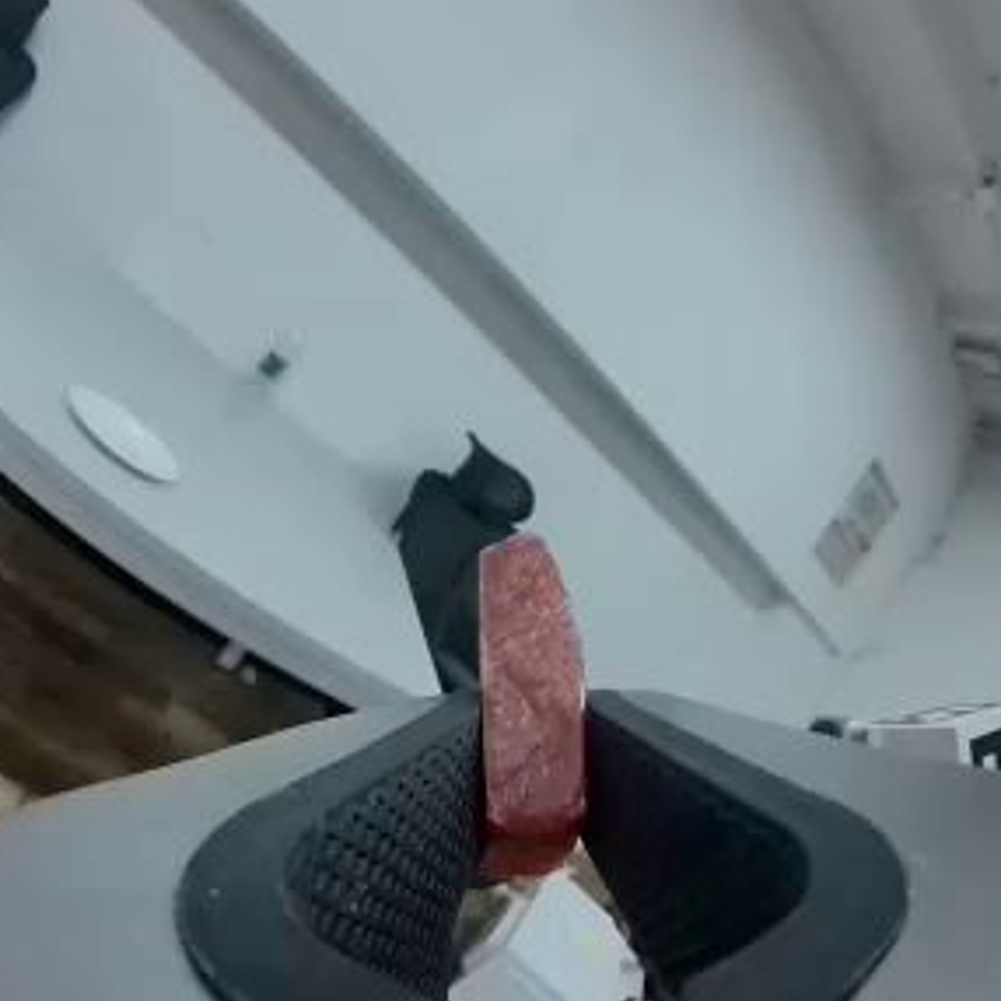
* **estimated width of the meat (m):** 0.02
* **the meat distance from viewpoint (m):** 0.10
